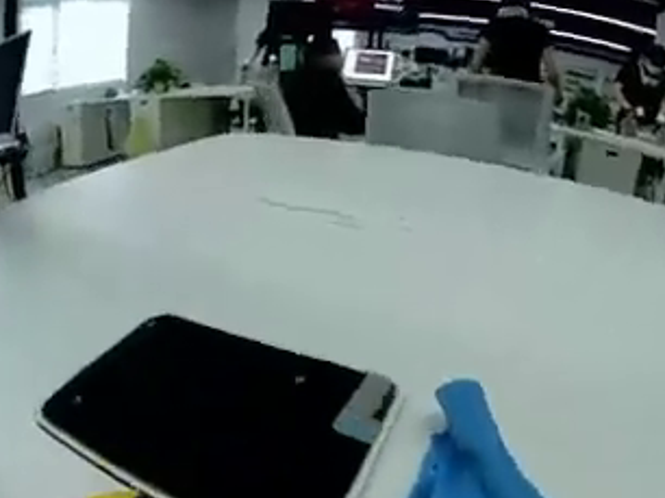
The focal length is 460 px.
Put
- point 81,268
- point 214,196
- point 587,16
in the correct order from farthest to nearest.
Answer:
1. point 587,16
2. point 214,196
3. point 81,268

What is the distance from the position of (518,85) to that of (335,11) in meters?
1.62

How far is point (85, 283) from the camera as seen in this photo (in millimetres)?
457

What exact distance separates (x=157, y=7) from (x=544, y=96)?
5733mm

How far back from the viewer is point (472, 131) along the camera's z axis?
1.36 m

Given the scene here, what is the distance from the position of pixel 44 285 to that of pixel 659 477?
0.61 meters

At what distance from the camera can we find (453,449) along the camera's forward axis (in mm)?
237

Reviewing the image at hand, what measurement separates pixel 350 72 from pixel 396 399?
302.6cm

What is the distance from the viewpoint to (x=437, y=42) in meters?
5.74

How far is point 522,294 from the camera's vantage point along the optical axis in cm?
46.3

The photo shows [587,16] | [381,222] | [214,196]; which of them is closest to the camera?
[381,222]

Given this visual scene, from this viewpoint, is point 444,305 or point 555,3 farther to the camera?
point 555,3

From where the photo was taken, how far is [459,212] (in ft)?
2.38

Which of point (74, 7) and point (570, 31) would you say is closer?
point (74, 7)

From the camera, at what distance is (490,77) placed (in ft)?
5.65

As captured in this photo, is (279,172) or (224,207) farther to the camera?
(279,172)

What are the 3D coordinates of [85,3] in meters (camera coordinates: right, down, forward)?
(-3.133, -3.087, 4.493)

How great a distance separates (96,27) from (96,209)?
552.5cm

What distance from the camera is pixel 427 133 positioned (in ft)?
4.48

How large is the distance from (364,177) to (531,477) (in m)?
0.74

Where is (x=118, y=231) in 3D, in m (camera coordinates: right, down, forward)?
(-0.305, -0.030, 0.602)

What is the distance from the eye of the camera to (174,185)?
2.719 feet

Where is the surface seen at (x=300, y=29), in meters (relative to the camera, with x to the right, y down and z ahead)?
(-0.350, -2.109, 4.040)
